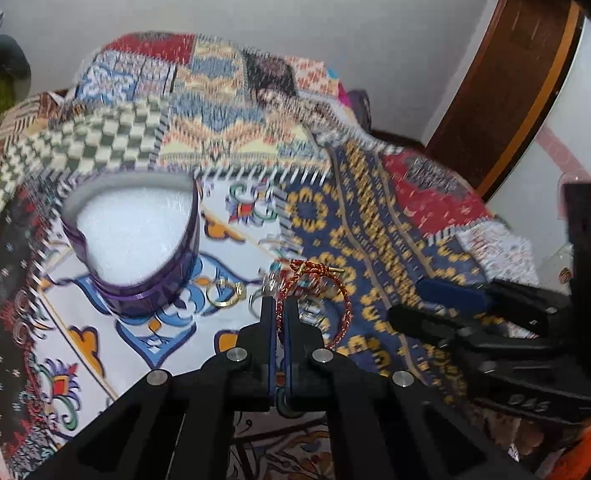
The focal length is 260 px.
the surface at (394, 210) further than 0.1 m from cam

Yes.

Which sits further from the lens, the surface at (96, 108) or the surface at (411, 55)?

The surface at (411, 55).

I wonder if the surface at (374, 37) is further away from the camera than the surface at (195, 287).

Yes.

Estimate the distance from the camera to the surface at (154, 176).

Roughly 0.163 m.

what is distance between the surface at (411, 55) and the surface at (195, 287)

Roughly 1.981 m.

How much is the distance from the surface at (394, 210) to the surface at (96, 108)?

Roughly 0.510 m.

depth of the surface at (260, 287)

Roughly 0.170 m.

